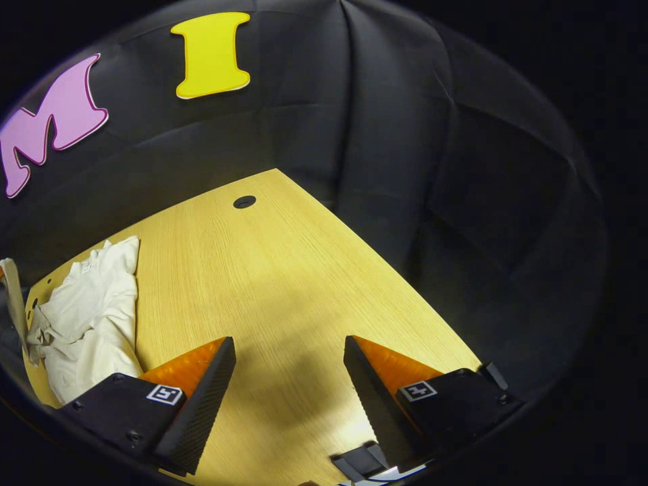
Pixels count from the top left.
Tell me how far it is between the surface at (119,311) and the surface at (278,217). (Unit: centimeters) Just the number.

36.0

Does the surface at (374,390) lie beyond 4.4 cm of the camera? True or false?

True.

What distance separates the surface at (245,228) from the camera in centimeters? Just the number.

39.7

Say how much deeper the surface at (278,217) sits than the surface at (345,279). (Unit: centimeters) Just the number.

11.6

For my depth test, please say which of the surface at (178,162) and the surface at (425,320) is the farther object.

surface at (178,162)

